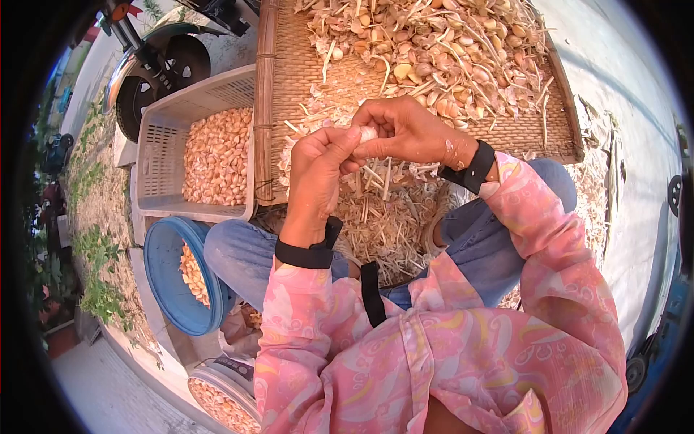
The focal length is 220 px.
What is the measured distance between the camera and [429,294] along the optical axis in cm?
31.1

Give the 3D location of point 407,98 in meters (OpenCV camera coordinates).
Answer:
(0.048, -0.127, 0.199)

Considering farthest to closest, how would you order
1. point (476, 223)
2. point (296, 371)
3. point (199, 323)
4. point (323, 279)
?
1. point (199, 323)
2. point (476, 223)
3. point (323, 279)
4. point (296, 371)

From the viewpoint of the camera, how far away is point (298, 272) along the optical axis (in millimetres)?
236

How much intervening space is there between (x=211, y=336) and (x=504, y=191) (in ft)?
5.14

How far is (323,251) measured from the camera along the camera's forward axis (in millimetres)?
252

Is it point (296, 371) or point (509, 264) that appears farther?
point (509, 264)

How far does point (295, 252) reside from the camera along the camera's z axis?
0.771ft

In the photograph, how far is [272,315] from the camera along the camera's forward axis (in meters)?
0.24

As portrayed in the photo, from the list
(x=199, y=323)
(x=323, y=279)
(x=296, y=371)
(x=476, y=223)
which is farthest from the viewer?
(x=199, y=323)

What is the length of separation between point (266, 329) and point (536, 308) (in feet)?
1.19

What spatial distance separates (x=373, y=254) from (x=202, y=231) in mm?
481

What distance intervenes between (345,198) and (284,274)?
461 millimetres

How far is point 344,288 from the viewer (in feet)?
1.26

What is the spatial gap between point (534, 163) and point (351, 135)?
286 millimetres

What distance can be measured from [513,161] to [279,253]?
293 mm

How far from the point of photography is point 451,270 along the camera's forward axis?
334mm

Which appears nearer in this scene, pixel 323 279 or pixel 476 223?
pixel 323 279

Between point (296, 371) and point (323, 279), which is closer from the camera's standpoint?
point (296, 371)

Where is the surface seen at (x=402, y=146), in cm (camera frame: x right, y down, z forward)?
(4.2, -7.8, 21.3)

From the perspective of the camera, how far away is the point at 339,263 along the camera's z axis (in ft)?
1.80

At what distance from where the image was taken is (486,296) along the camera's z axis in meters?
0.31

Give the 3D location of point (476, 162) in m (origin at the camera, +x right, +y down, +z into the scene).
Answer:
(0.123, -0.065, 0.208)
